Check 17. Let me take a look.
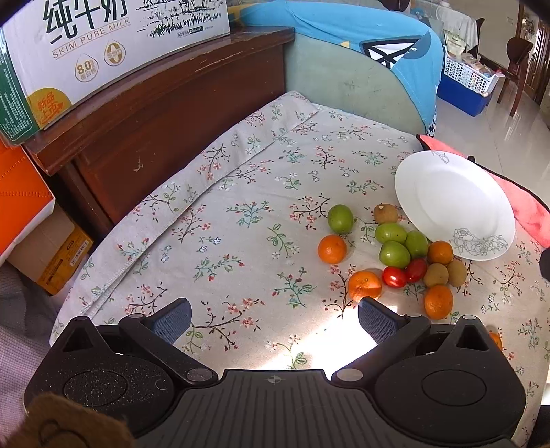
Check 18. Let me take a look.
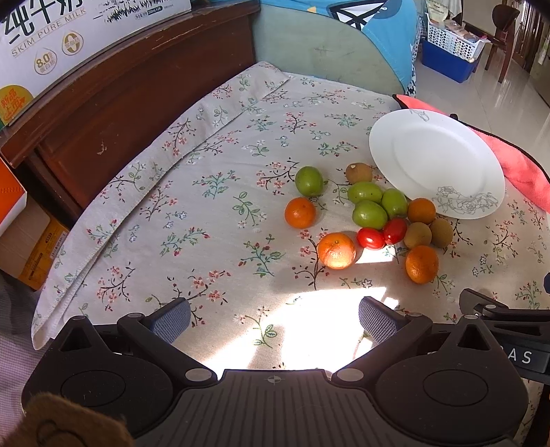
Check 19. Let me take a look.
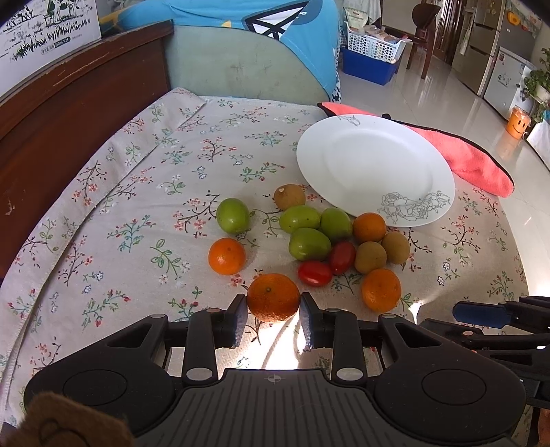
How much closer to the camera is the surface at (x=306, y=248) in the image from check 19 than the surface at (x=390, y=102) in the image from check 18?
0.201 metres
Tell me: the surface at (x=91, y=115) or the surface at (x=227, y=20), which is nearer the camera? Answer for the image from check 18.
the surface at (x=91, y=115)
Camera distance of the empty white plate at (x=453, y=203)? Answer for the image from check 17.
0.305 metres
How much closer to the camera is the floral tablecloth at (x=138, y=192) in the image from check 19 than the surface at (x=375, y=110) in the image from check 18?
0.122 metres
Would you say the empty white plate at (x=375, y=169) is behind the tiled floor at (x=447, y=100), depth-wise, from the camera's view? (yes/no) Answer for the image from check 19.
no
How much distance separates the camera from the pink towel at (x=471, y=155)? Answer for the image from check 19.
0.293 metres
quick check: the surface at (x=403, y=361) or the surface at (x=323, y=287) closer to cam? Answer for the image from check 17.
the surface at (x=403, y=361)
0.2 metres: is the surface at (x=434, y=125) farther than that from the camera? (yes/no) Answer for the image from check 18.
yes
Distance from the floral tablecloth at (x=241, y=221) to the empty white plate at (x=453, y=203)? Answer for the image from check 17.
0.303 metres
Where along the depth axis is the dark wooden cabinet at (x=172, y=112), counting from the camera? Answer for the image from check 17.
0.279 metres
